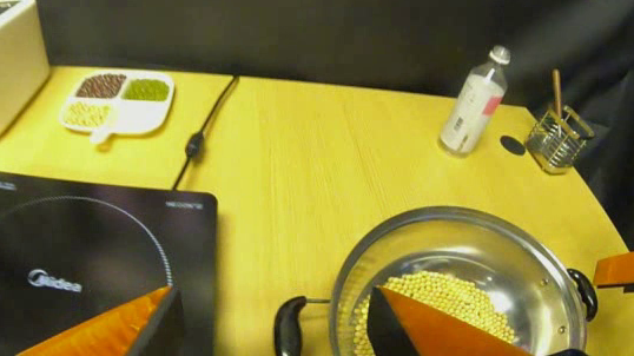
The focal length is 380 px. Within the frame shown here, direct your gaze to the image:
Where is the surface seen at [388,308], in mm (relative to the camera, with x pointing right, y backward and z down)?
(29, -142, 60)

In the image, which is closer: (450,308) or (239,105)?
(450,308)

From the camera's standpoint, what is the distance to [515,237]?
1.114 ft

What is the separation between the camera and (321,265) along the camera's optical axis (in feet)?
1.231

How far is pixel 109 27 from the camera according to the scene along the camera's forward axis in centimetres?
50.3

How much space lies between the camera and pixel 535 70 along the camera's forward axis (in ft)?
2.015

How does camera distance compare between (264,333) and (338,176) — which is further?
(338,176)

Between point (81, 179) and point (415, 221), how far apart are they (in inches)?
14.42

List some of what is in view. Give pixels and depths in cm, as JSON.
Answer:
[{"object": "induction cooktop", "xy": [78, 271], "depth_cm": 25.6}]

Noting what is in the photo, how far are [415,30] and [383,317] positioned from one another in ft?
1.770

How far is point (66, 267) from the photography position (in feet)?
0.837

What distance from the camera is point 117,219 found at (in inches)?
11.91

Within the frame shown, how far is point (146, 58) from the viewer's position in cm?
55.5

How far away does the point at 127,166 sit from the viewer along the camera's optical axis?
413 mm

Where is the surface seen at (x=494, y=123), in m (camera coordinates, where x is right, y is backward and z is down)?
(0.340, -0.655, -0.108)

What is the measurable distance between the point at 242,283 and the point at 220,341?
2.73 inches

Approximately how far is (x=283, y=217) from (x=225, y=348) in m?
0.175

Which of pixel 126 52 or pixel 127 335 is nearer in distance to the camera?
pixel 127 335
